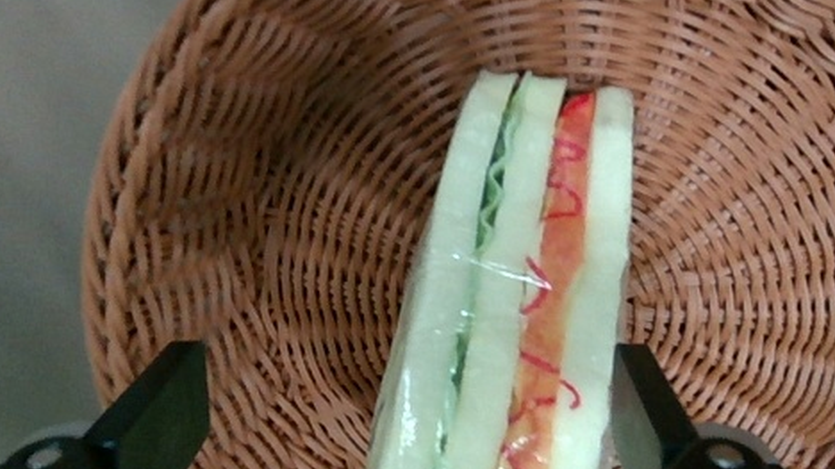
**Looking at the image, does the basket at pixel (816, 41) sit to the right of the end effector?**
yes

**how far forward must the claw go to be level with the basket at pixel (816, 41)
Give it in mm.**
~56 millimetres

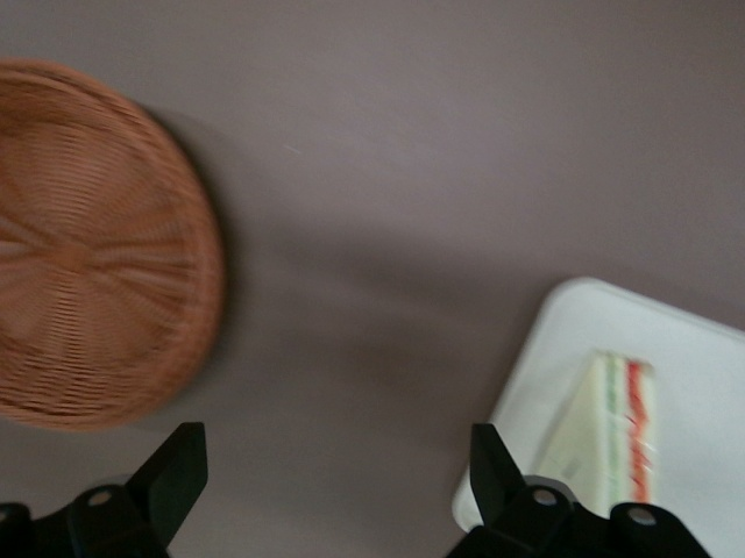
**Looking at the image, does the reddish-brown wicker basket at pixel (112, 260) sit to the right of the end effector?**
no

**how far forward must the claw go to be level with the reddish-brown wicker basket at pixel (112, 260)
Give it in mm.**
~235 millimetres

